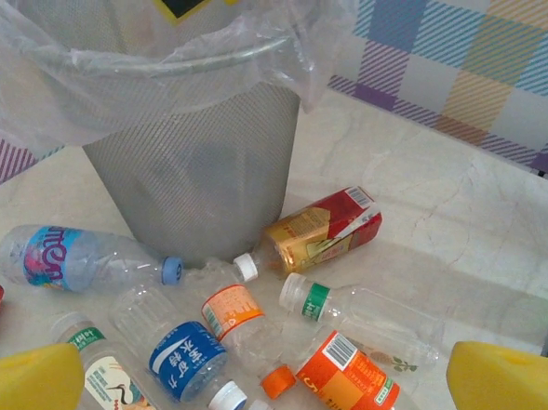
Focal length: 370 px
If you nudge a selection box from the orange label seen at (x=344, y=378) to the blue-capped bottle seen at (x=59, y=257) on this image using arrow keys, do you press left or right? Answer: left
Which way do you tap the blue-capped bottle seen at (x=59, y=257), left or right in this view, to close the gap between it and the orange label seen at (x=344, y=378)? Answer: right
